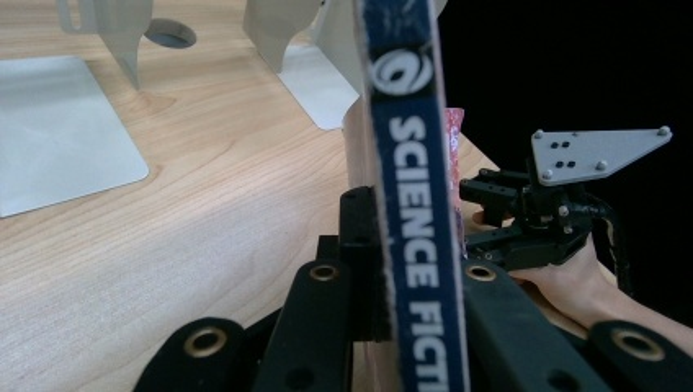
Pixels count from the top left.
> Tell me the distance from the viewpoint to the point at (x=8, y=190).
Approximately 21.3 centimetres.
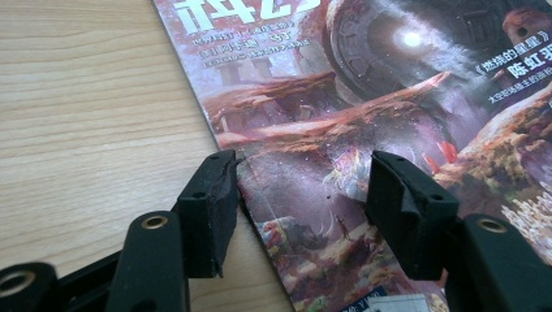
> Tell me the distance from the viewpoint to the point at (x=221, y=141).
Approximately 10.5 centimetres.
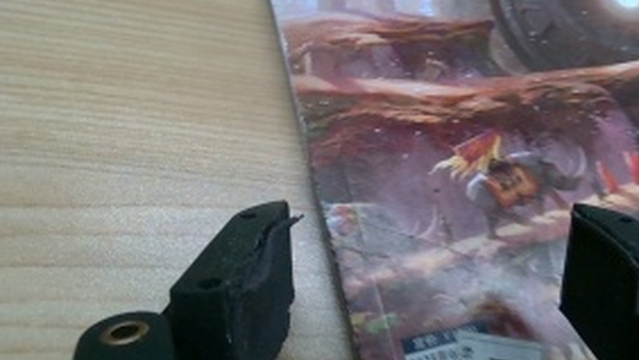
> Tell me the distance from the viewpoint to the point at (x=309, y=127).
Approximately 13.6 centimetres.
